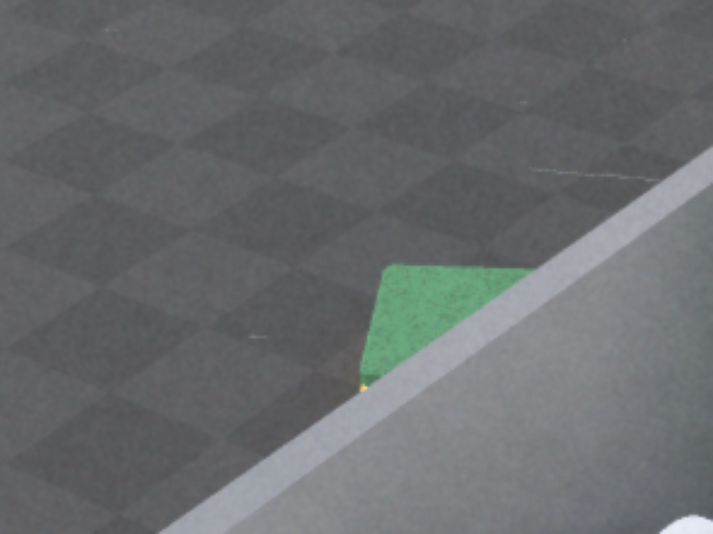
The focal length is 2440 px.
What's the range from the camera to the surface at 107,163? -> 861 mm
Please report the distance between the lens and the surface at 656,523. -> 618 mm
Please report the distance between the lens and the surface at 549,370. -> 553 mm
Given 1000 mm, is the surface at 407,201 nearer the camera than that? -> yes
